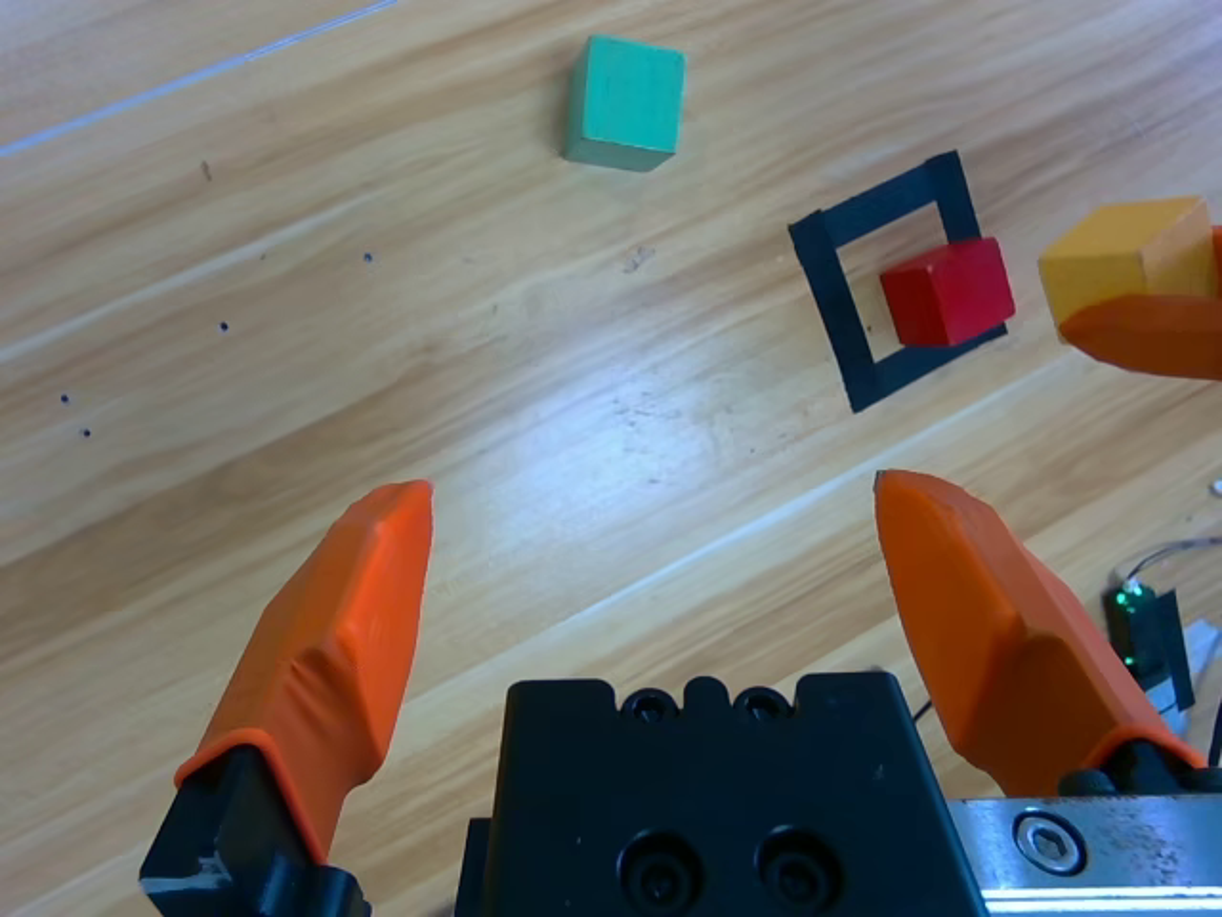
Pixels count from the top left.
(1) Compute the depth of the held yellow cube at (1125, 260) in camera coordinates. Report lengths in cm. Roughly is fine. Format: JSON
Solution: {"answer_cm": 26}
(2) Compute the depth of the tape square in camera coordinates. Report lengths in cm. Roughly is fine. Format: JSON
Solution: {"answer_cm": 38}
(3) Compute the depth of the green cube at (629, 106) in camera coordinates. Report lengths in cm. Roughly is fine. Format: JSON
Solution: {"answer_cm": 30}
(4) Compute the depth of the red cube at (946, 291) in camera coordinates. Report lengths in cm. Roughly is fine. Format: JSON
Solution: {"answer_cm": 35}
